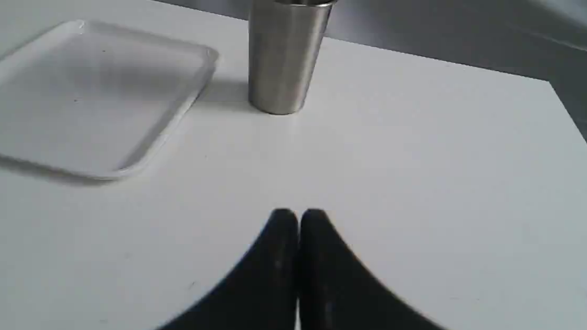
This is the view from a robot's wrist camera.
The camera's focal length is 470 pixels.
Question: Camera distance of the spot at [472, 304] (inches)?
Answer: The camera is 12.6 in from the spot at [472, 304].

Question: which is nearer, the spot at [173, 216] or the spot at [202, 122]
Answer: The spot at [173, 216] is in front.

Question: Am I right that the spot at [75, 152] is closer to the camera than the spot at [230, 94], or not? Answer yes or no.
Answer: yes

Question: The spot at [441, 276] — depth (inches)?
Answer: 13.2 in or so.

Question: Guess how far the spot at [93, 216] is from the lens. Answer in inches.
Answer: I'd say 12.9 in.

